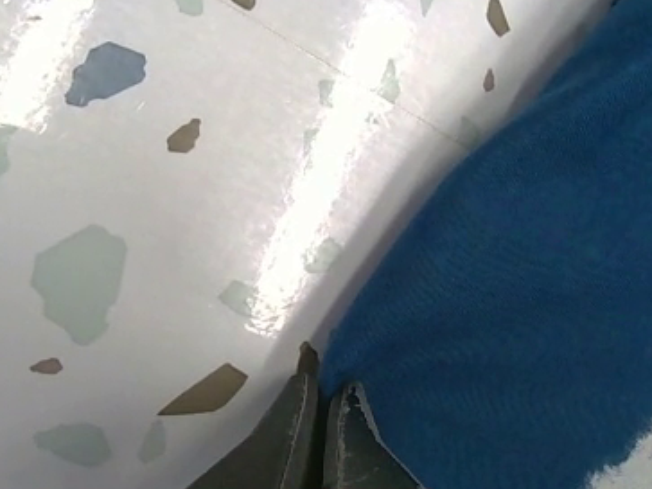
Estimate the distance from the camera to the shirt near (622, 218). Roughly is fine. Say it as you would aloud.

One hundred fifty-seven millimetres.

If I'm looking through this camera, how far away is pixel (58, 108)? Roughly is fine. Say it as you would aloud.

One hundred thirty millimetres.

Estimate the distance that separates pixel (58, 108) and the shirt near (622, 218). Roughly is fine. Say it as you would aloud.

One hundred twenty millimetres.

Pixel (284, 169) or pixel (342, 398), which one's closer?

Pixel (342, 398).

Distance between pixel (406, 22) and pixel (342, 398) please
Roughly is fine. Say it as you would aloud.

Eighty-three millimetres.

